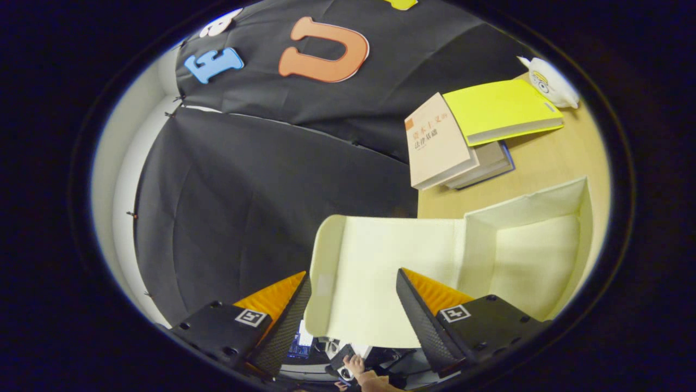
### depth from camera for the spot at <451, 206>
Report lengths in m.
Roughly 0.44 m.

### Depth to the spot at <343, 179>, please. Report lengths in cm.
Roughly 73 cm.

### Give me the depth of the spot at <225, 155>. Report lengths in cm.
Roughly 59 cm.

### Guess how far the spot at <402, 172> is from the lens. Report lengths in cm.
Roughly 81 cm.

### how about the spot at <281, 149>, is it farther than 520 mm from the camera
Yes.

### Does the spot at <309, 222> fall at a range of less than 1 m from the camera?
Yes.

